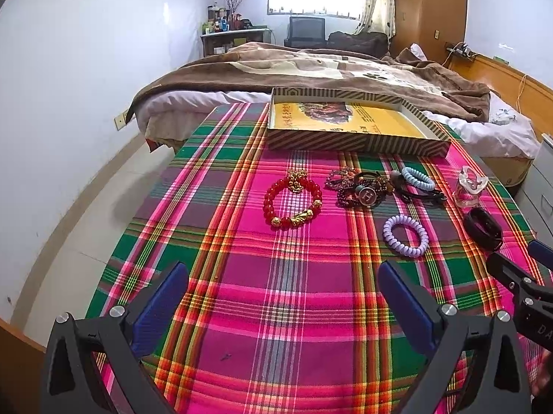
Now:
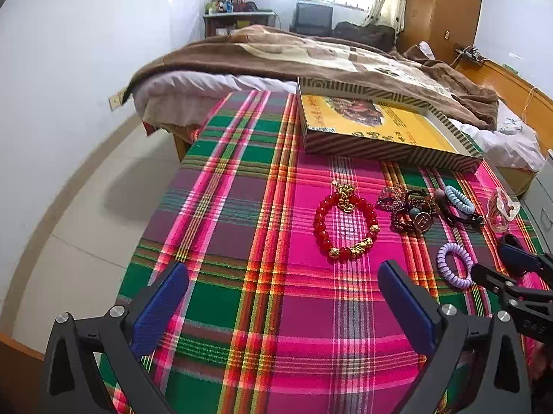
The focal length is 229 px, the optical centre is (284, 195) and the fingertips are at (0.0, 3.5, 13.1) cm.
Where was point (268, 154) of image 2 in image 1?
[237, 153]
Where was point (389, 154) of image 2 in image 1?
[346, 144]
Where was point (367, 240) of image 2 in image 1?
[307, 212]
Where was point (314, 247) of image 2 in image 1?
[261, 219]
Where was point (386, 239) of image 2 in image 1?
[330, 212]
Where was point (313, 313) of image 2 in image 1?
[251, 267]
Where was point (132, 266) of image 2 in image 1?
[123, 236]
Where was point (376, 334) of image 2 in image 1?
[308, 289]
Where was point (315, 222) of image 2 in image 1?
[265, 200]
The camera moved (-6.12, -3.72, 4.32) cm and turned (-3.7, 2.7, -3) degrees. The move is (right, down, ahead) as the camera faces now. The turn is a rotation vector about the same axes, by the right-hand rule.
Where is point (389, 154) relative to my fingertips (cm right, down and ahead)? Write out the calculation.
Same point in image 1: (346, 144)
Lens distortion: too large to triangulate
Depth by eye: about 28.4 cm
Right of the camera: about 14.2 cm
Down from the camera: about -5.5 cm
Offset = (right, down, depth) - fingertips = (14.2, -5.5, 28.4) - (0.0, 3.5, 13.1) = (14.2, -9.0, 15.3) cm
Between the fingers? no
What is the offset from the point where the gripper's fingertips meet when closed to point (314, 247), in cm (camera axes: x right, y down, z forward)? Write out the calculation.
Same point in image 1: (261, 219)
Lens distortion: small
Without the rotation = (261, 219) rotated by (3.7, -2.7, 3) degrees = (249, 203)
Parallax in x = 249 - 314 = -65 px
Pixels from centre = 249 - 284 = -35 px
Depth = (focal length * move right - pixels from centre * move ahead) / parallax = (229 * (-6.12) - (-35) * 4.32) / (-65) = (-1401.48 - (-151.2)) / (-65) = -1250.28 / (-65) = 19.2 cm
Right of the camera = (x - centre x) * depth / focal length = (314 - 284) * 19.2 / 229 = 2.5 cm
Down from the camera = (y - centre y) * depth / focal length = (247 - 195) * 19.2 / 229 = 4.4 cm
Offset = (right, down, depth) - fingertips = (2.5, 4.4, 19.2) - (0.0, 3.5, 13.1) = (2.5, 0.9, 6.1) cm
Between the fingers? no
